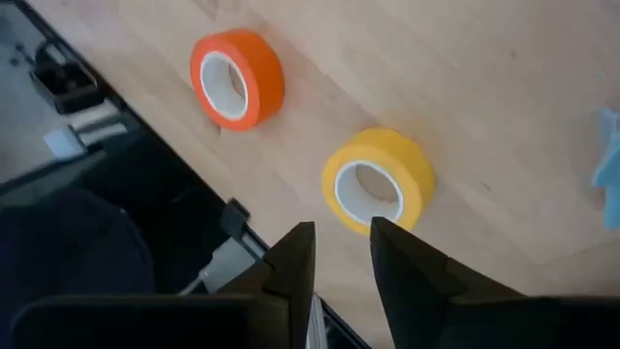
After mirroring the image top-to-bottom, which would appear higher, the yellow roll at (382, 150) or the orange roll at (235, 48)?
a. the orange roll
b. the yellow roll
b
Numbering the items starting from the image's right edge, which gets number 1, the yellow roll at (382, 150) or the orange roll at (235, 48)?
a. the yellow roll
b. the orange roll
a
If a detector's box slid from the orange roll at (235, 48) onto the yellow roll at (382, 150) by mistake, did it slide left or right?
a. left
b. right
b
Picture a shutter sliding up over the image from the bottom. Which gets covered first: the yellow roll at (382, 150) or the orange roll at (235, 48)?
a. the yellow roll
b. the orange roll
a
